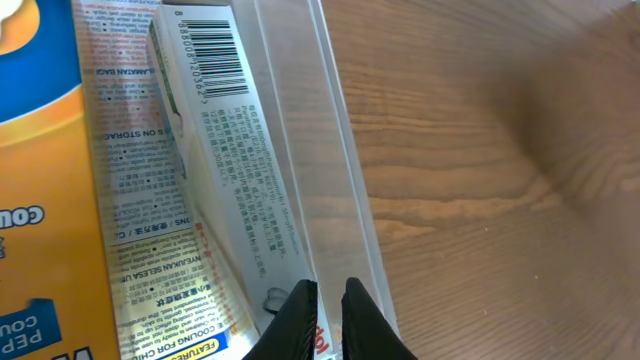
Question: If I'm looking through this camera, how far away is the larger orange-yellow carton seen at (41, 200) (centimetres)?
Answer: The distance between the lens and the larger orange-yellow carton seen at (41, 200) is 8.3 centimetres.

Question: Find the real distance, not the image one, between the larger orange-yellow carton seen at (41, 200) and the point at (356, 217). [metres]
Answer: The distance from the larger orange-yellow carton seen at (41, 200) to the point at (356, 217) is 0.160 metres.

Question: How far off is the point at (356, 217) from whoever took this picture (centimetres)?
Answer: From the lens, the point at (356, 217) is about 21.1 centimetres away.

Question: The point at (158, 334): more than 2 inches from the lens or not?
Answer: Yes.

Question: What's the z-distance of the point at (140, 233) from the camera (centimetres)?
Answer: From the viewpoint of this photo, the point at (140, 233) is 12.7 centimetres away.

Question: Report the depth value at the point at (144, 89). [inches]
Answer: The estimated depth of the point at (144, 89) from the camera is 5.4 inches.

